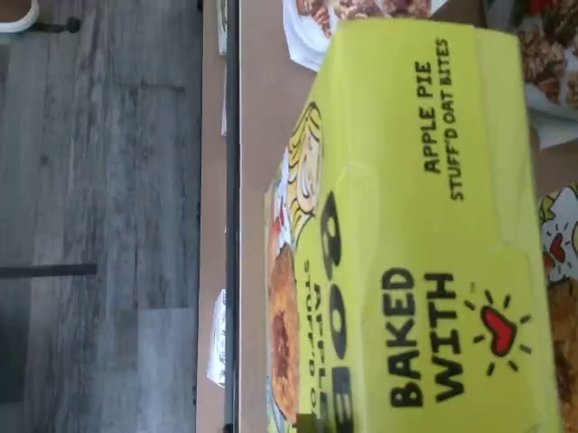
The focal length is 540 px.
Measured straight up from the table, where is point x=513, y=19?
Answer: Roughly 1.3 inches
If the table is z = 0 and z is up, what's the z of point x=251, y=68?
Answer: Roughly 0.0 inches
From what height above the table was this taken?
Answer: Roughly 10.4 inches
